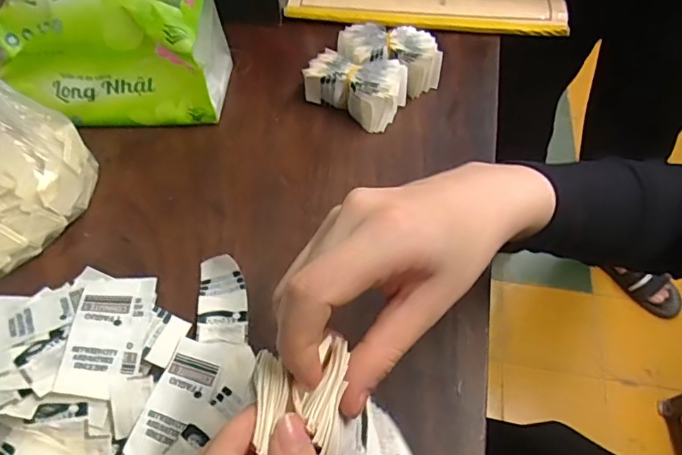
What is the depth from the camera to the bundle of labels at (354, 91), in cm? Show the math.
Edges: (304, 88), (406, 88)
Physical size parallel to the image plane ≈ 9.4 cm
Size in the image = 406 - 304 = 102 px
Focal length ≈ 540 px
Depth = focal length * physical size / size in the image = 540 * 9.4 / 102 = 49.8 cm
